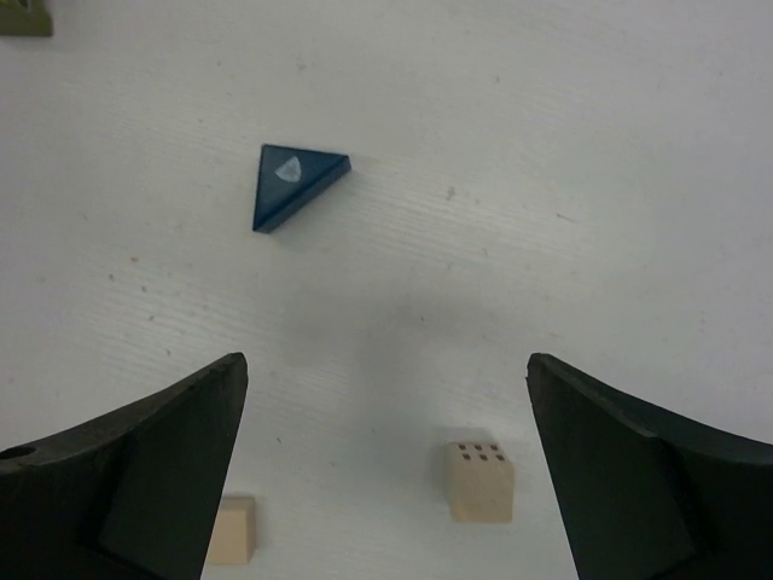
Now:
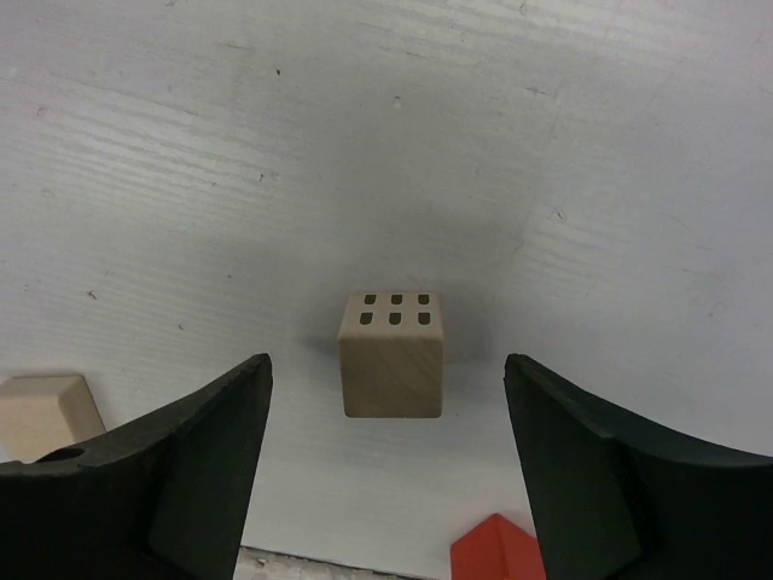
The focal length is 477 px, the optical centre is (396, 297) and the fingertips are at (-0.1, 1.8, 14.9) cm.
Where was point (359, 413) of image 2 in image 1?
[462, 519]
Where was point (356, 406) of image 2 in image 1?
[461, 513]
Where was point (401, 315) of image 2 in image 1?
[486, 456]
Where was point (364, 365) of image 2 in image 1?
[468, 485]
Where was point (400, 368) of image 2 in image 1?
[489, 487]
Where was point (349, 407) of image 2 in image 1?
[456, 514]
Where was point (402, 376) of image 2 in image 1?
[490, 492]
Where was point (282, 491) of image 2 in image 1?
out of view
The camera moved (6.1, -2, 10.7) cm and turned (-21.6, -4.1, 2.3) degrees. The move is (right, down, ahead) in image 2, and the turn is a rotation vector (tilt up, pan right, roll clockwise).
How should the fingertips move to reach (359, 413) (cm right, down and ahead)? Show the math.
Match in image 1: (462, 519)
Lens distortion: small
With the camera's turn undone = (462, 519) rotated by (21.6, 4.1, -2.3) degrees = (495, 323)
Disparity in x = 495 - 359 = 136 px
Pixels from centre = 495 - 396 = 99 px
Depth = (focal length * move right - pixels from centre * move ahead) / disparity = (477 * 6.1 - 99 * 10.7) / 136 = (2909.7 - 1059.3) / 136 = 1850.4 / 136 = 13.6 cm
Right of the camera = (x - centre x) * depth / focal length = (359 - 396) * 13.6 / 477 = -1.1 cm
Down from the camera = (y - centre y) * depth / focal length = (413 - 297) * 13.6 / 477 = 3.3 cm
From the fingertips = (right, down, depth) - fingertips = (-1.1, 3.3, 13.6) - (-0.1, 1.8, 14.9) = (-1.0, 1.5, -1.3) cm
Between the fingers? yes
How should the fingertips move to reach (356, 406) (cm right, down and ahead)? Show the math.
Match in image 1: (461, 513)
Lens distortion: small
With the camera's turn undone = (461, 513) rotated by (21.6, 4.1, -2.3) degrees = (494, 318)
Disparity in x = 494 - 356 = 138 px
Pixels from centre = 494 - 396 = 98 px
Depth = (focal length * move right - pixels from centre * move ahead) / disparity = (477 * 6.1 - 98 * 10.7) / 138 = (2909.7 - 1048.6) / 138 = 1861.1 / 138 = 13.5 cm
Right of the camera = (x - centre x) * depth / focal length = (356 - 396) * 13.5 / 477 = -1.1 cm
Down from the camera = (y - centre y) * depth / focal length = (406 - 297) * 13.5 / 477 = 3.1 cm
From the fingertips = (right, down, depth) - fingertips = (-1.1, 3.1, 13.5) - (-0.1, 1.8, 14.9) = (-1.0, 1.3, -1.4) cm
Between the fingers? yes
